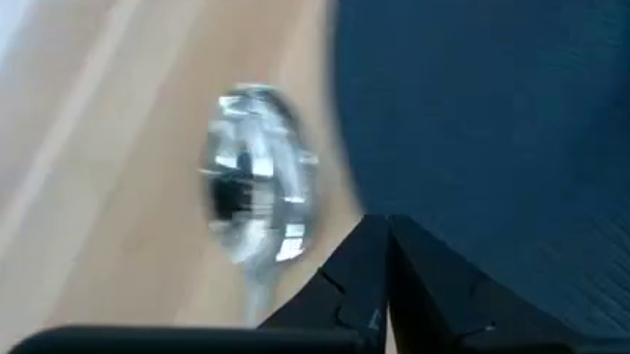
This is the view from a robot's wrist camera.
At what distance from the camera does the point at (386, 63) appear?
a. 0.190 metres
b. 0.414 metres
a

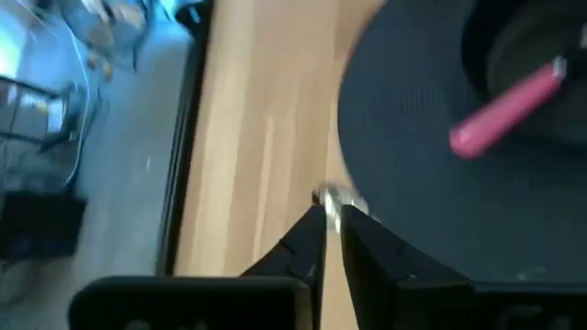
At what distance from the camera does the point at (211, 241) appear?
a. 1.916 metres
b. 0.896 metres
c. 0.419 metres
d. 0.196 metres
c

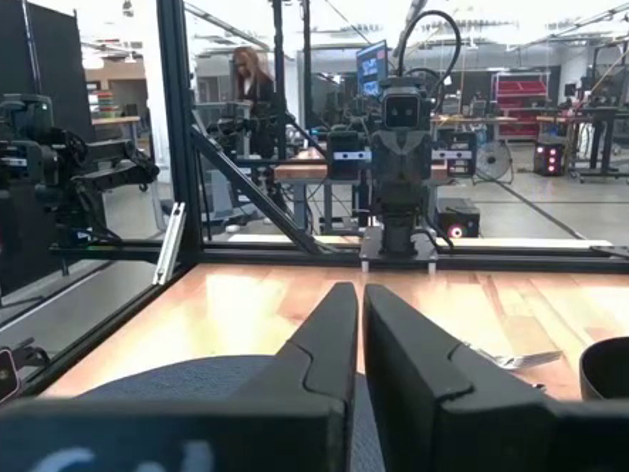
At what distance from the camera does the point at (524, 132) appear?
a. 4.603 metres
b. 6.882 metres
a

